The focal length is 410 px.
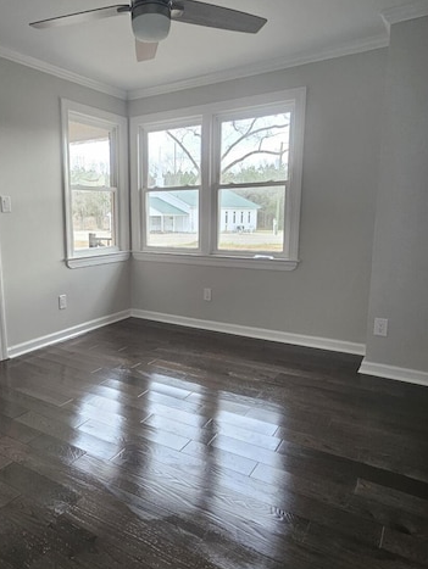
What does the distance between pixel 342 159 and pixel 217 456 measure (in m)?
2.55

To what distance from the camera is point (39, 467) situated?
75.6 inches

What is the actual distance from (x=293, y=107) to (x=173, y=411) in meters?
2.70

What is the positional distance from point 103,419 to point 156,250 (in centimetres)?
238

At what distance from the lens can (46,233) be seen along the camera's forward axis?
11.6 ft

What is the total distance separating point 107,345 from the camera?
3.71 metres

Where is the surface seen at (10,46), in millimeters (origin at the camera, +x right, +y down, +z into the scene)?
(-1582, -1840, 2955)

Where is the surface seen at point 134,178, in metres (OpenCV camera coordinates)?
(-0.90, -1.17, 4.43)

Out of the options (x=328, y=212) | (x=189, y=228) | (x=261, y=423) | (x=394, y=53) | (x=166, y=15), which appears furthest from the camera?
(x=189, y=228)

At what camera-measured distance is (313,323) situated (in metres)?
3.83

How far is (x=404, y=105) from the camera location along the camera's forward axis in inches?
114

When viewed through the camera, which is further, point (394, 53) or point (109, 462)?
point (394, 53)

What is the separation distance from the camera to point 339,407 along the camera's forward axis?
272 cm

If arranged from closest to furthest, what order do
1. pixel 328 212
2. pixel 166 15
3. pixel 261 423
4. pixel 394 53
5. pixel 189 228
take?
1. pixel 166 15
2. pixel 261 423
3. pixel 394 53
4. pixel 328 212
5. pixel 189 228

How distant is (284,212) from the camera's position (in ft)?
12.5

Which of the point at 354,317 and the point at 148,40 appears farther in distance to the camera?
the point at 354,317

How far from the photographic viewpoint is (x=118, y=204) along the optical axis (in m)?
4.38

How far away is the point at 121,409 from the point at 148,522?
95cm

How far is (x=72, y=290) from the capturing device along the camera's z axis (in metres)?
3.89

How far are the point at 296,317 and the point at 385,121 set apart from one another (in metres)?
1.73

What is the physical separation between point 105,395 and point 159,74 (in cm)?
292

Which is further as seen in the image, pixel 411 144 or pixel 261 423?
pixel 411 144

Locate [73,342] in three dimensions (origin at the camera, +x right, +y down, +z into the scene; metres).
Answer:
(-1.33, 0.54, 3.74)
